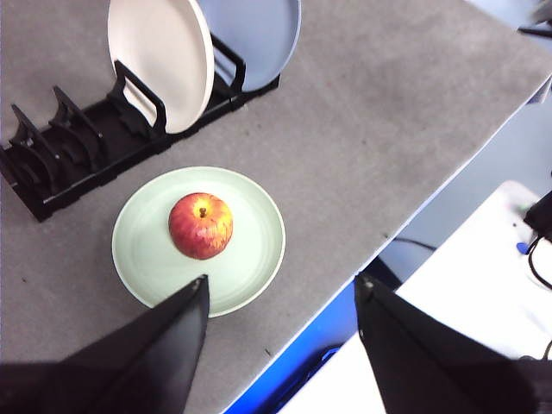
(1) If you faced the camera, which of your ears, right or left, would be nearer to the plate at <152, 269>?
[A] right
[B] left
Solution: A
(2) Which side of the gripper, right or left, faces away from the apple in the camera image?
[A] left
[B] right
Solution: B
